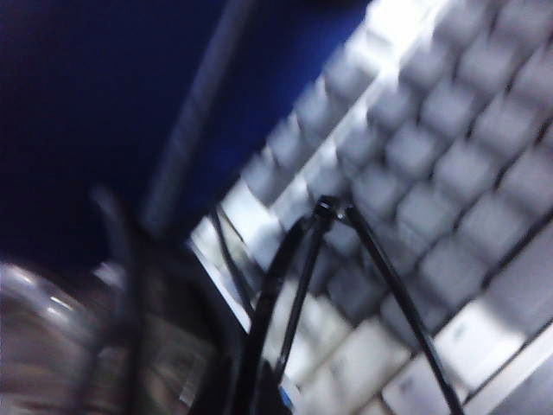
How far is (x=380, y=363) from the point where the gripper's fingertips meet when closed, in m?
0.061

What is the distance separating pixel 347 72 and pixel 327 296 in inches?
3.68

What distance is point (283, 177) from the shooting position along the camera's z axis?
173 mm

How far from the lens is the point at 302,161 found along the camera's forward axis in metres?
0.169

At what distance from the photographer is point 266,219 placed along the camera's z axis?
0.174m

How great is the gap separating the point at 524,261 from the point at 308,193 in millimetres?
80

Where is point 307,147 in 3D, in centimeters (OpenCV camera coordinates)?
(1.0, -2.6, 16.9)

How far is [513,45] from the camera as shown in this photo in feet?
0.435

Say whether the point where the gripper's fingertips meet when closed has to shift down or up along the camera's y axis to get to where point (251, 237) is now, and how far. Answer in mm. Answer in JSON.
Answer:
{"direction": "up", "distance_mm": 25}

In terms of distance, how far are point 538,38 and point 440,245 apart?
2.97 inches

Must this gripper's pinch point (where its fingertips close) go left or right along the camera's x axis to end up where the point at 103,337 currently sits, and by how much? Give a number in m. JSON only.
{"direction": "left", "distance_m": 0.063}

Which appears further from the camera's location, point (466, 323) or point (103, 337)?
point (103, 337)

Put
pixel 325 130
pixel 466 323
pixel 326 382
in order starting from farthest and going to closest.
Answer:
pixel 325 130
pixel 326 382
pixel 466 323

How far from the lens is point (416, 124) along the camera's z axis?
0.474 feet

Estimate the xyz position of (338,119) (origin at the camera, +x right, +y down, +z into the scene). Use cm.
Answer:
(2.3, -3.7, 16.4)

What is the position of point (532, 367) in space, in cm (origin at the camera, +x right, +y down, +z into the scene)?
(7.4, 4.7, 11.6)

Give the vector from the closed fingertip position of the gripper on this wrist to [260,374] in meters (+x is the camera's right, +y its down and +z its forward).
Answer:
(0.004, -0.001, -0.008)

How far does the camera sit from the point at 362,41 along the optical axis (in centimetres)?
16.7

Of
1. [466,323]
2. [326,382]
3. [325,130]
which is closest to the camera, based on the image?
[466,323]

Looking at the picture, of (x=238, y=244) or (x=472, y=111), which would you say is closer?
(x=472, y=111)

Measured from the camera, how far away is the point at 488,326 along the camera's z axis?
12.1 cm

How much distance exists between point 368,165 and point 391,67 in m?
0.041

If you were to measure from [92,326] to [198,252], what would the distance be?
56mm

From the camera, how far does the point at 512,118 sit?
0.127 m

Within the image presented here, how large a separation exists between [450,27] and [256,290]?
12.7 cm

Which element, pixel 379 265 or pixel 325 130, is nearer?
pixel 379 265

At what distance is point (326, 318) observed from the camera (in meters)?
0.149
